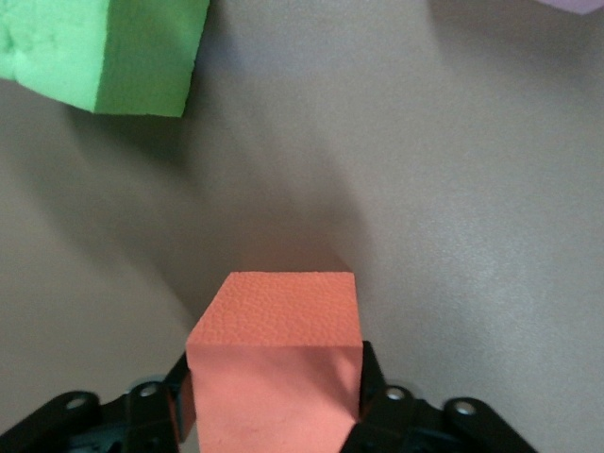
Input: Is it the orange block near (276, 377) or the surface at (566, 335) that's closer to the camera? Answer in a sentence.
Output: Comparing the orange block near (276, 377) with the surface at (566, 335), the nearer to the camera is the orange block near (276, 377).
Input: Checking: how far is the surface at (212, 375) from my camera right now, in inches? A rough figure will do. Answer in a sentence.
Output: The range from the camera to the surface at (212, 375) is 5 inches.
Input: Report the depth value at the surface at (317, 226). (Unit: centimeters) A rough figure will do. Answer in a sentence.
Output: The surface at (317, 226) sits 17 centimeters from the camera.
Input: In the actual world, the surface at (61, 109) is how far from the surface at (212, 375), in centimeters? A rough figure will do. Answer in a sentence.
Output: The Euclidean distance from the surface at (61, 109) to the surface at (212, 375) measures 13 centimeters.
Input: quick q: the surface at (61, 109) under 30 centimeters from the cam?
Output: yes
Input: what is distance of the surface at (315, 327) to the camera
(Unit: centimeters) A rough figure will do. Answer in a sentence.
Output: The range from the camera to the surface at (315, 327) is 13 centimeters.
